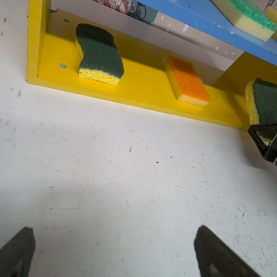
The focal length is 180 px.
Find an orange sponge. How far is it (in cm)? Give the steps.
Location: (187, 80)
Opposite edges: (173, 56), (197, 105)
Apparent size = sqrt((197 - 173)^2 + (105 - 56)^2) = 55 px
Real size ≈ 11.6 cm
Depth = focal length * real size / apparent size = 180 * 11.6 / 55 = 38.0 cm
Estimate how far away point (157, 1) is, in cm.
17.7
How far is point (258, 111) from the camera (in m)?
0.35
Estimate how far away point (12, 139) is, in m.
0.19
